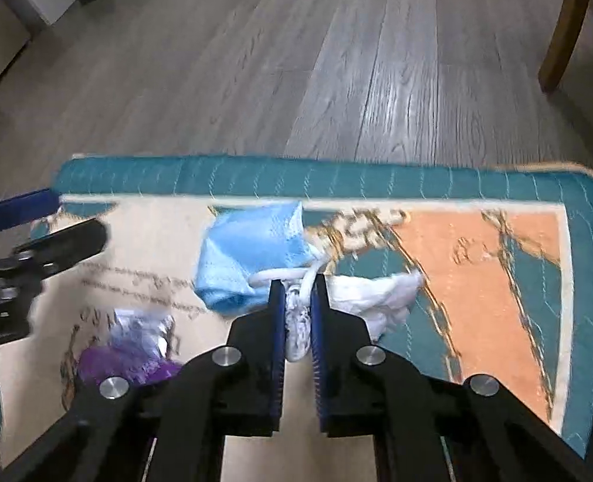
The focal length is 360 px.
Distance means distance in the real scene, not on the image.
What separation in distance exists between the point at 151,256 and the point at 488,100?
53.1 cm

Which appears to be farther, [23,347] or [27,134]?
[27,134]

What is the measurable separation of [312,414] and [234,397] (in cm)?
13.0

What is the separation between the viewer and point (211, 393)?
0.230 ft

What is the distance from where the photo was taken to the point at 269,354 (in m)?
0.087

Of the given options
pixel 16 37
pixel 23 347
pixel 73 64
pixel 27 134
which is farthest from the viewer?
pixel 16 37

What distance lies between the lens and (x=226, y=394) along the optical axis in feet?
0.244

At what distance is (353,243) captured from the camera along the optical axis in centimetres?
21.6

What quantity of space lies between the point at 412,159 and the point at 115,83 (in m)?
0.858

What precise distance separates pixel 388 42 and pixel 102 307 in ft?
2.142

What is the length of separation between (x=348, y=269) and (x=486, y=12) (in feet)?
2.341

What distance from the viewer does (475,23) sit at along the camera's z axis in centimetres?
56.6

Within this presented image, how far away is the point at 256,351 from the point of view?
88 millimetres

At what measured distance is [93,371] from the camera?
0.677 ft

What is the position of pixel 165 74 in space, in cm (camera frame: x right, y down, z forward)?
(-33.5, -41.2, 79.7)

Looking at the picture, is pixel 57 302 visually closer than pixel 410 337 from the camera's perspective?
No

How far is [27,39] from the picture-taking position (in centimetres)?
173.2

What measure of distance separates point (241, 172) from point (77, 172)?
208 mm

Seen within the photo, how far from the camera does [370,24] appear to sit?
64.6cm

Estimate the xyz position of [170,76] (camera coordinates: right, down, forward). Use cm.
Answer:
(-31.3, -39.5, 77.9)

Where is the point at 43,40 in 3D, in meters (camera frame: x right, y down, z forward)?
(-1.594, -1.181, 1.564)

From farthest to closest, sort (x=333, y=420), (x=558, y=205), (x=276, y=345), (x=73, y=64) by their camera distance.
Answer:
1. (x=73, y=64)
2. (x=558, y=205)
3. (x=276, y=345)
4. (x=333, y=420)

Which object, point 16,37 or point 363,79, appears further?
point 16,37
